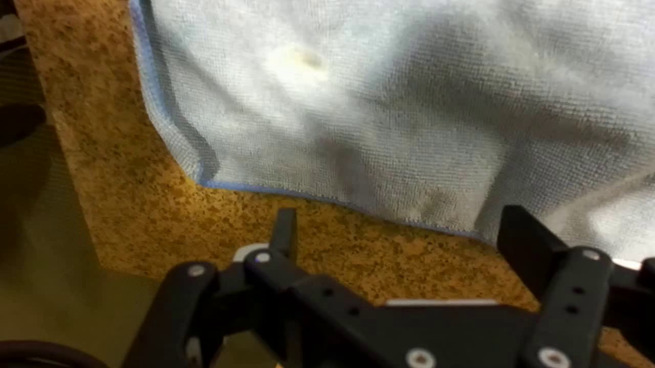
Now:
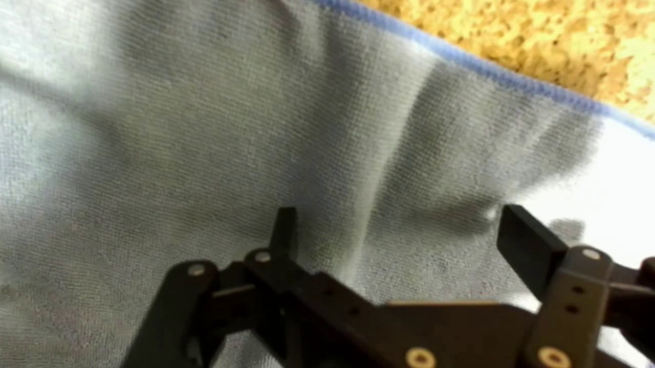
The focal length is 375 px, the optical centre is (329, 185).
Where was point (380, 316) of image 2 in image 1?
on the gripper
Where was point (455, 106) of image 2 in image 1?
out of view
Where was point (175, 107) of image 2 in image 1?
out of view
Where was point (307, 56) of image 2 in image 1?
out of view
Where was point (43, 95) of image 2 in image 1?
out of view
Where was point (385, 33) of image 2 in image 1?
out of view
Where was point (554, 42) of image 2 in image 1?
out of view
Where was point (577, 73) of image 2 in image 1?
out of view
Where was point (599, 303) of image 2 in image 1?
on the gripper
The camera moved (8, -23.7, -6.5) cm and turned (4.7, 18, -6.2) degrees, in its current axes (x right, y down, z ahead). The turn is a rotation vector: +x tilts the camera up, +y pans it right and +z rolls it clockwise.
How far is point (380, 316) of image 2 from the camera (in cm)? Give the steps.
In image 1: it moves with the camera, so can't triangulate
Estimated depth ≈ 8.2 cm
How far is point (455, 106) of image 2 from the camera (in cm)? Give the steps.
In image 1: out of view, so can't triangulate
Estimated depth ≈ 14.6 cm
